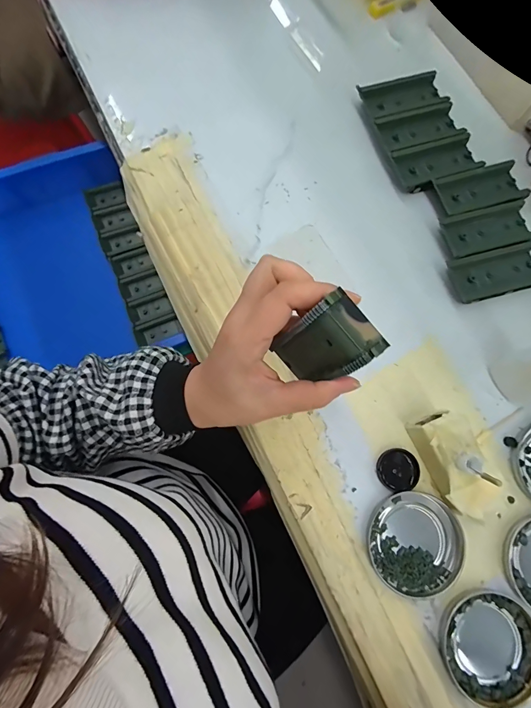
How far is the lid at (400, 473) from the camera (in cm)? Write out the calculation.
Endpoints: (397, 448), (397, 493)
Physical size ≈ 4.0 cm
Size in pixels = 493 - 448 = 45 px
Focal length ≈ 330 px
Depth = focal length * physical size / size in pixels = 330 * 4.0 / 45 = 29.3 cm
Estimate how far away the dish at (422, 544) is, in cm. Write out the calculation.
Endpoints: (416, 491), (416, 598)
Physical size ≈ 9.0 cm
Size in pixels = 598 - 491 = 107 px
Depth = focal length * physical size / size in pixels = 330 * 9.0 / 107 = 27.8 cm
